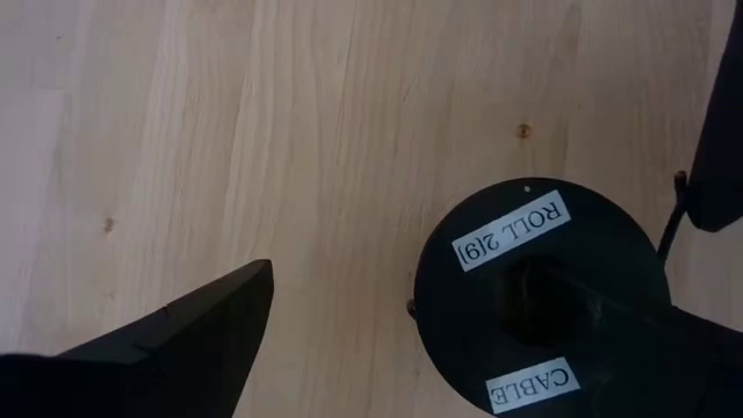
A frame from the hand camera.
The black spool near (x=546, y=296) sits 0.038 m from the gripper's fingertips.
